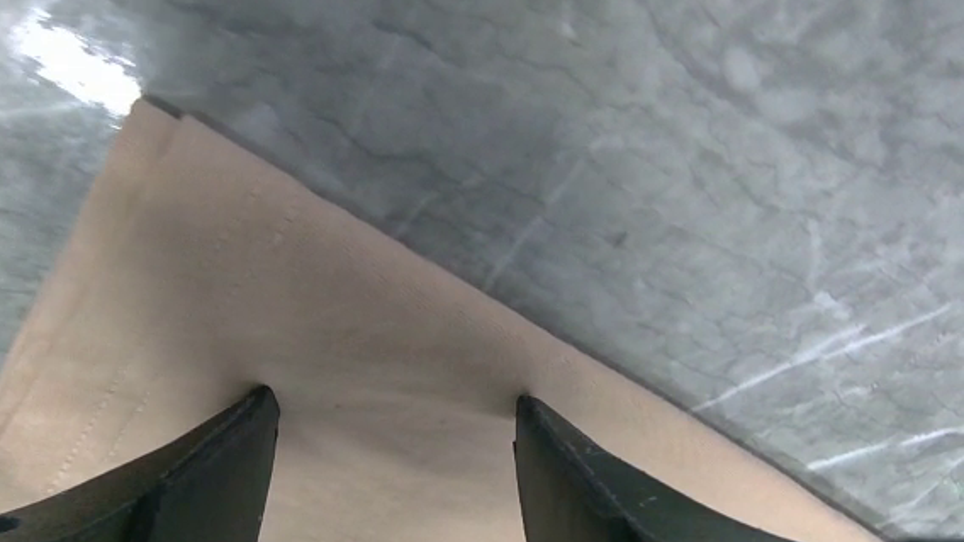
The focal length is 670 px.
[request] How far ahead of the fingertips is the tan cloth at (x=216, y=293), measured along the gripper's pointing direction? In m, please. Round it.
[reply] about 0.01 m
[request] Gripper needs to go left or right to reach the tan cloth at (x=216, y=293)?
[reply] left
